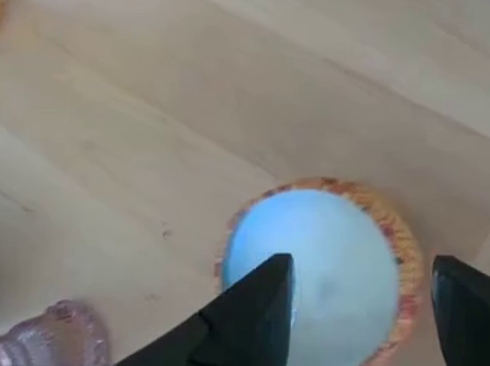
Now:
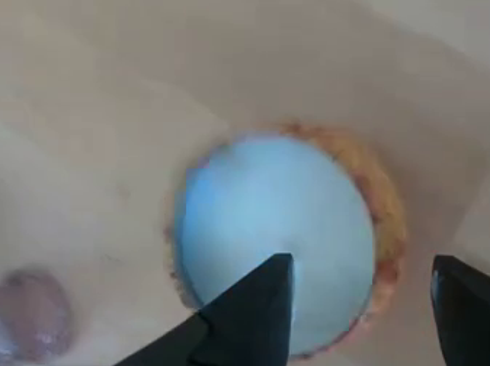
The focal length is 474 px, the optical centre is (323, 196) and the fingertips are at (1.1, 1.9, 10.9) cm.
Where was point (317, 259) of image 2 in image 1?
[348, 293]
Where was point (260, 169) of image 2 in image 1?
[305, 218]
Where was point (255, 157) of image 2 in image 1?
[296, 206]
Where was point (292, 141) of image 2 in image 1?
[329, 194]
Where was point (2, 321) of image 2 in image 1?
[47, 346]
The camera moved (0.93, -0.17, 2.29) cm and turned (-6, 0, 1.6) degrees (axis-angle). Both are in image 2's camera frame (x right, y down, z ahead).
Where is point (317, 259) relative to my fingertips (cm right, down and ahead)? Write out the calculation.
Same point in image 1: (348, 293)
Lens distortion: small
With the camera's turn undone = (348, 293) rotated by (6, 0, -1.6) degrees = (350, 241)
Parallax in x = 350 - 317 = 33 px
Pixels from centre = 350 - 323 = 27 px
Depth = (focal length · move right - pixels from centre · move ahead) / parallax = (474 · 0.93 - 27 · 2.29) / 33 = (440.82 - 61.83) / 33 = 378.99 / 33 = 11.5 cm
Right of the camera = (x - centre x) · depth / focal length = (317 - 323) · 11.5 / 474 = -0.1 cm
Down from the camera = (y - centre y) · depth / focal length = (259 - 196) · 11.5 / 474 = 1.5 cm
From the fingertips = (right, down, depth) - fingertips = (-0.1, 1.5, 11.5) - (1.1, 1.9, 10.9) = (-1.2, -0.4, 0.6) cm
Is that point where the fingertips would close? maybe
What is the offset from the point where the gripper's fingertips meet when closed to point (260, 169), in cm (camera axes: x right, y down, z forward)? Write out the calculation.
Same point in image 1: (305, 218)
Lens distortion: small
With the camera's turn undone = (305, 218) rotated by (6, 0, -1.6) degrees = (305, 169)
Parallax in x = 305 - 260 = 45 px
Pixels from centre = 305 - 323 = -18 px
Depth = (focal length · move right - pixels from centre · move ahead) / parallax = (474 · 0.93 - (-18) · 2.29) / 45 = (440.82 - (-41.22)) / 45 = 482.04 / 45 = 10.7 cm
Right of the camera = (x - centre x) · depth / focal length = (260 - 323) · 10.7 / 474 = -1.4 cm
Down from the camera = (y - centre y) · depth / focal length = (169 - 196) · 10.7 / 474 = -0.6 cm
From the fingertips = (right, down, depth) - fingertips = (-1.4, -0.6, 10.7) - (1.1, 1.9, 10.9) = (-2.5, -2.5, -0.2) cm
Is that point where the fingertips would close? no
